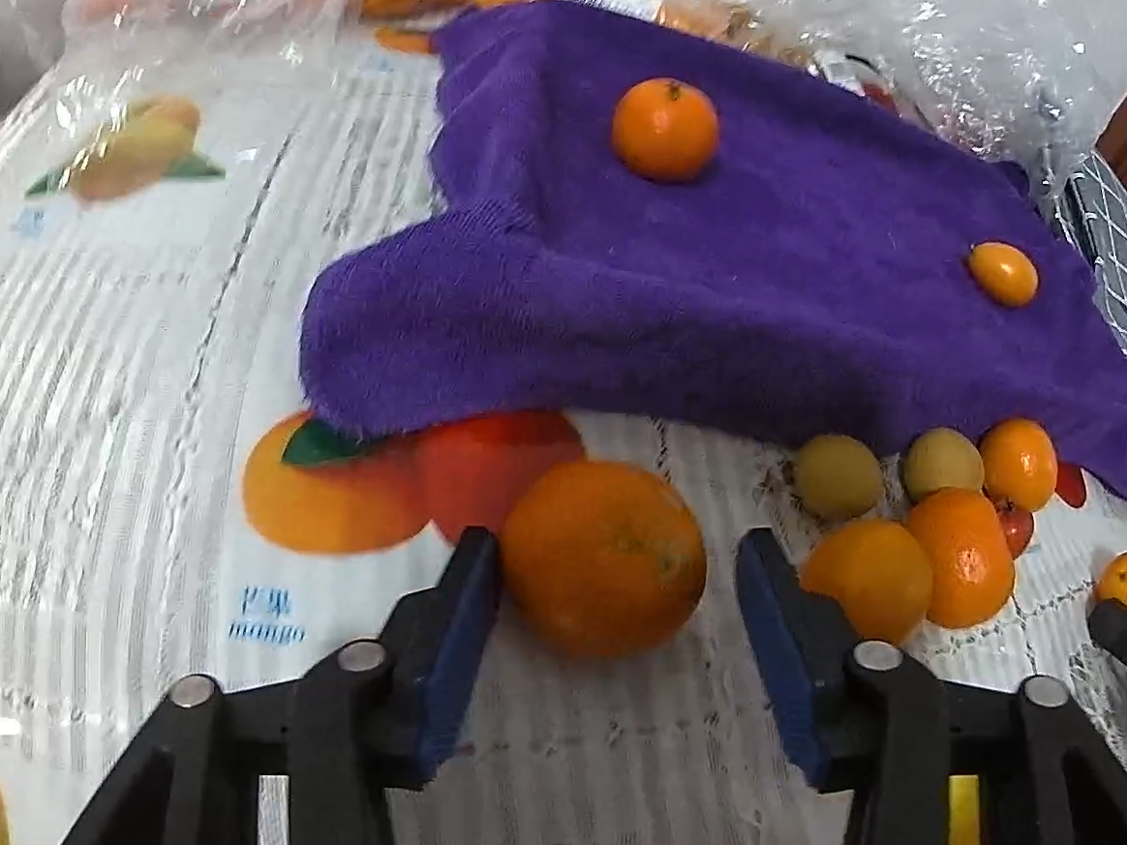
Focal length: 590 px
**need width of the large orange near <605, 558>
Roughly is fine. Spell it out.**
Thirty-nine millimetres.

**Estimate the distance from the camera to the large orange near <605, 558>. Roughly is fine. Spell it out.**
One hundred three millimetres.

